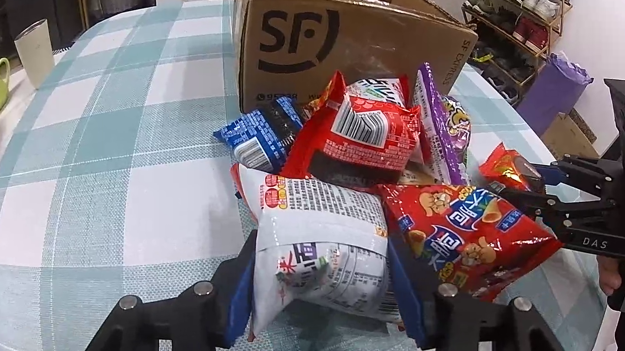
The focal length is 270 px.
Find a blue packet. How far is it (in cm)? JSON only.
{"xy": [260, 135], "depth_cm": 19.7}
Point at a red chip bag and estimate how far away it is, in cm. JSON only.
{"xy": [459, 230], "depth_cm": 11.8}
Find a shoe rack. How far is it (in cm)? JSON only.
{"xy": [516, 9], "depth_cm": 143.5}
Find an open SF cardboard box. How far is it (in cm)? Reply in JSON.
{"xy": [334, 40], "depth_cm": 21.4}
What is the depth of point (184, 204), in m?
0.186
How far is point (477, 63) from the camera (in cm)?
135.1
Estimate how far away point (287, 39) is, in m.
0.201
